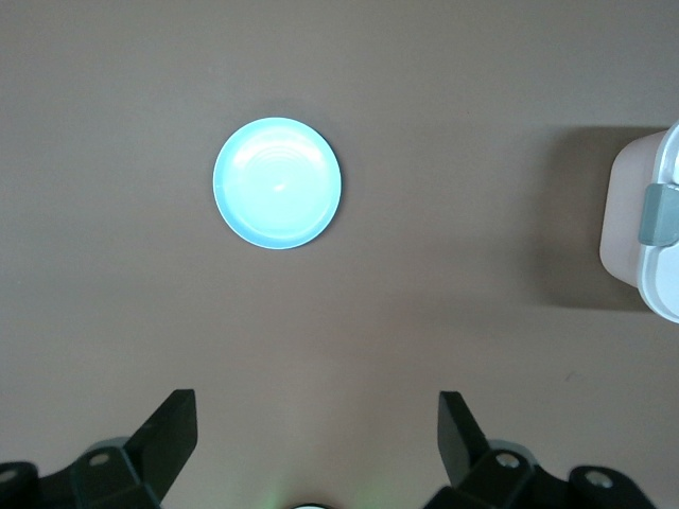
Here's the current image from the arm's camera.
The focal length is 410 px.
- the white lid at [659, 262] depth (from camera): 43.5 cm.
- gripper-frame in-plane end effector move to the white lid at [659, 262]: Right 34.7 cm; up 3.5 cm.
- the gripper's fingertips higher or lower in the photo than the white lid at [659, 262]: Lower.
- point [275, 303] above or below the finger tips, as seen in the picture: Above.
